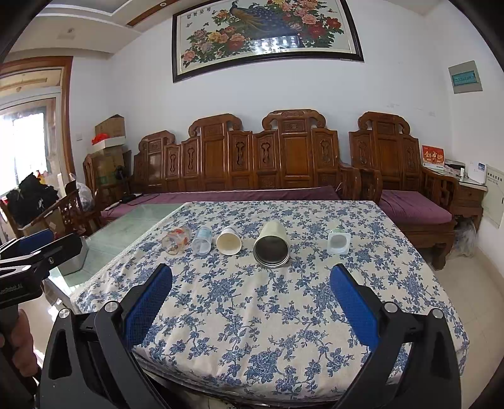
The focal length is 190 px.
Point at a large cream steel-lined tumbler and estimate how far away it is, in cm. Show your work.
Location: (272, 246)
Edge pixels: (252, 251), (288, 239)
Size in pixels = √((288 - 252)² + (251 - 239)²) = 38 px
True size ≈ 9.3 cm
Depth = focal length · true size / size in pixels = 190 · 9.3 / 38 = 46.5 cm
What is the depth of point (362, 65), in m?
1.113
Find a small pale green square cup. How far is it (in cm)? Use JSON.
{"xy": [338, 241], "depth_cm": 48.8}
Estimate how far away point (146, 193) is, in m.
1.917
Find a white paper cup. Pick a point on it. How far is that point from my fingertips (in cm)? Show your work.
Where the fingertips would meet: at (252, 265), depth ≈ 12.9 cm
White paper cup: at (229, 241), depth ≈ 54.2 cm
Ahead = object depth - fingertip depth = 54.2 - 12.9 = 41.3 cm
Right of the fingertips ≈ -6.2 cm
Down from the fingertips ≈ 4.5 cm
Distance = √(ahead² + right² + down²) = √(41.3² + (-6.2)² + 4.5²) = 42.0 cm
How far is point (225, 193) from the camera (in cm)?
157.8
